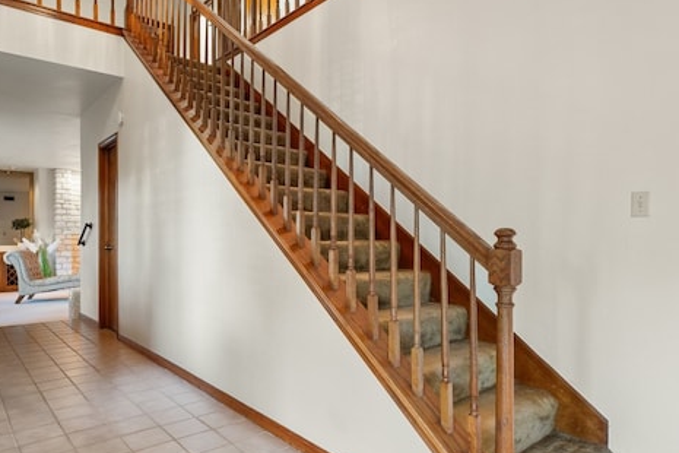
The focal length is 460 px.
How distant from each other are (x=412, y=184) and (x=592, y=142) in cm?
97

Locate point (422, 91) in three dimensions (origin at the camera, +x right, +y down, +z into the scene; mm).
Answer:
(519, -853, 2937)

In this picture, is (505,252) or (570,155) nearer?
(505,252)

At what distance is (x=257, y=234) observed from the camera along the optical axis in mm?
2568

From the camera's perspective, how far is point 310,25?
3.83m

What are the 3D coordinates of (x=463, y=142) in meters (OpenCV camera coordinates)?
(0.71, -0.49, 2.71)

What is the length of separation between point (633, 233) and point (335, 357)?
1408 millimetres

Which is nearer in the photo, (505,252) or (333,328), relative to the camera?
(505,252)

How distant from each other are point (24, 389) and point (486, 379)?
2983 millimetres

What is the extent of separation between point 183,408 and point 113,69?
3.15m

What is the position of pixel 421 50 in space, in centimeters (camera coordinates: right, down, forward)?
(52, -112, 297)

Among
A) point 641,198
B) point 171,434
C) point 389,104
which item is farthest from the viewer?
point 389,104

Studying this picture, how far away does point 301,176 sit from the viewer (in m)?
2.50

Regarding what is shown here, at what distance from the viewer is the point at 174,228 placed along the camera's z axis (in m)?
3.41

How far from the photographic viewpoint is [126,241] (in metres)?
4.26

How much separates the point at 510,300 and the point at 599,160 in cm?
103

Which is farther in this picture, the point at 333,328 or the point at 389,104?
the point at 389,104

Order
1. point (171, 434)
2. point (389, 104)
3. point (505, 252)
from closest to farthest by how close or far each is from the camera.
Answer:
point (505, 252)
point (171, 434)
point (389, 104)

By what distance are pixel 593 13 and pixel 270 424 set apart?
2.59 m

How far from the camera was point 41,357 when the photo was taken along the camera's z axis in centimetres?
382

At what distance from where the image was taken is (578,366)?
223cm

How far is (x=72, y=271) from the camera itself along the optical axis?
349 inches

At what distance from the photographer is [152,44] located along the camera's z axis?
394 cm
